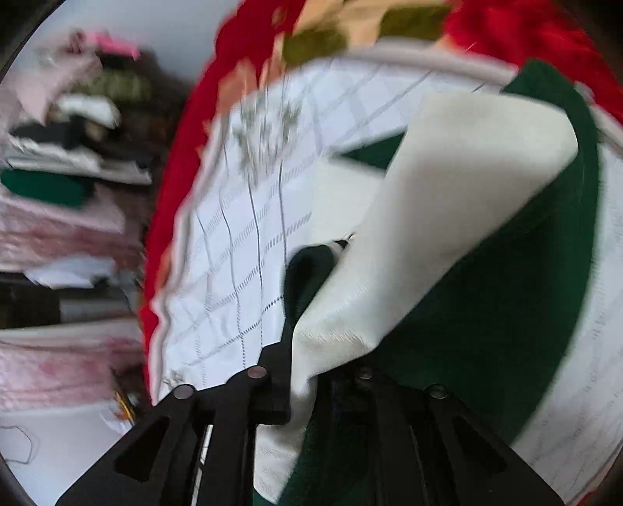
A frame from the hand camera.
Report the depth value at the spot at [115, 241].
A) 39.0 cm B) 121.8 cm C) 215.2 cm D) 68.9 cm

B

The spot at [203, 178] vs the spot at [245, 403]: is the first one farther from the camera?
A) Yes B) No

A

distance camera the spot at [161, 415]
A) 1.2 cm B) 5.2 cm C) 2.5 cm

B

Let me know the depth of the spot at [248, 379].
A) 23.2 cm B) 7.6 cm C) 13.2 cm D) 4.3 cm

B

